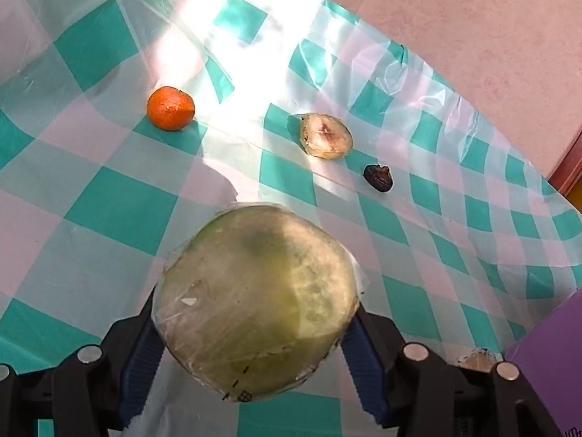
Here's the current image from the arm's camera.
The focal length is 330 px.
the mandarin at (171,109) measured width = 4.2 centimetres
